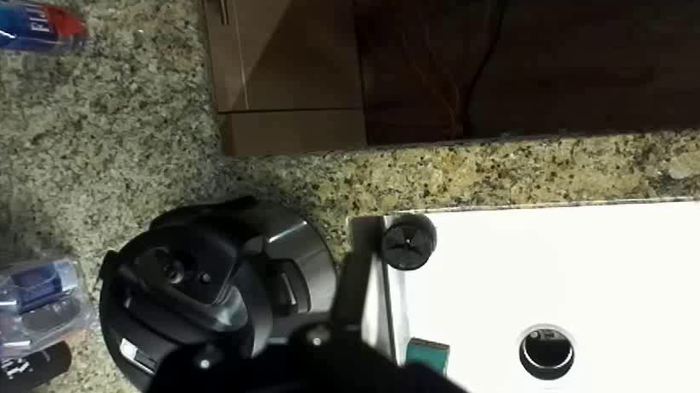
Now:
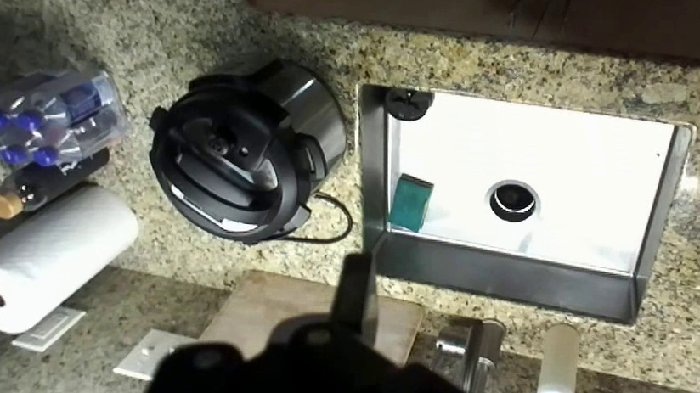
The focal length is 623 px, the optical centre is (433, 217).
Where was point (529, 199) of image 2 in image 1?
[566, 349]
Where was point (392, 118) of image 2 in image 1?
[392, 270]
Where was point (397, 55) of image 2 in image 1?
[386, 177]
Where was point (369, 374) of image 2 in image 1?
on the gripper
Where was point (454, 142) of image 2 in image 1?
[466, 288]
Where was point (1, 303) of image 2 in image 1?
out of view
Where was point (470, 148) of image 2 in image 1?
[485, 292]
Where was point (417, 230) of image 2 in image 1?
out of view
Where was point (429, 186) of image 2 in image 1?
[444, 348]
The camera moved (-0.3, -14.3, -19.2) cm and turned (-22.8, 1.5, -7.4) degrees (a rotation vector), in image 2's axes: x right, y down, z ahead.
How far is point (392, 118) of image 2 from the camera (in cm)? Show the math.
Same point in image 1: (392, 270)
Lens distortion: small
With the camera's turn undone = (392, 270) rotated by (22.8, -1.5, 7.4) degrees = (383, 9)
Disparity in y = 9 - 118 = -109 px
Pixels from centre = 9 - 217 = -208 px
Depth = (focal length · move down - pixels from centre · move ahead) / disparity = (623 · (-14.3) - (-208) · (-19.2)) / (-109) = (-8908.9 - 3993.6) / (-109) = -12902.5 / (-109) = 118.4 cm
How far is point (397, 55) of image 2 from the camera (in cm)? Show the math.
Same point in image 1: (386, 177)
Lens distortion: small
With the camera's turn undone = (386, 177) rotated by (22.8, -1.5, 7.4) degrees = (387, -101)
Disparity in y = -101 - 55 = -156 px
Pixels from centre = -101 - 217 = -318 px
Depth = (focal length · move down - pixels from centre · move ahead) / disparity = (623 · (-14.3) - (-318) · (-19.2)) / (-156) = (-8908.9 - 6105.6) / (-156) = -15014.5 / (-156) = 96.2 cm
